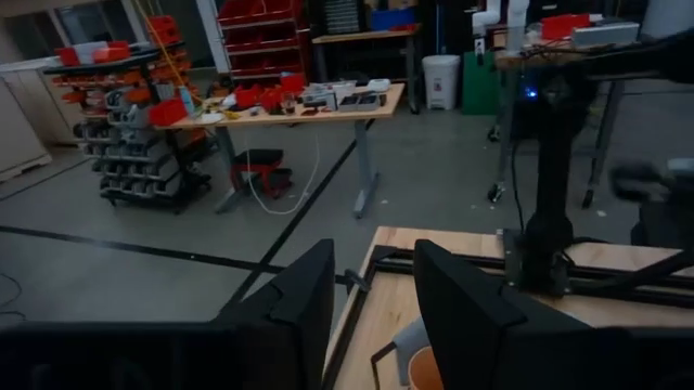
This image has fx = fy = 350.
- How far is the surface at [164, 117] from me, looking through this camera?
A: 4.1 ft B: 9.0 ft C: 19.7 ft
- B
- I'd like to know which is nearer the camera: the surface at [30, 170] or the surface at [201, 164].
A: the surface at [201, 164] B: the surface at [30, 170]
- A
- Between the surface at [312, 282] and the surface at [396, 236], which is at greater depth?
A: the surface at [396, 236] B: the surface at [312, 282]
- A
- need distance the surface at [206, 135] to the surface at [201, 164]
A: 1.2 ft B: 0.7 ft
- A
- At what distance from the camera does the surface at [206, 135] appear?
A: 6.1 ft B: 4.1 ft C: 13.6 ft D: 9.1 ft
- C
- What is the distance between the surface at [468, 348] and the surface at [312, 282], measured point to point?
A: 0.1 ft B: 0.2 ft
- A
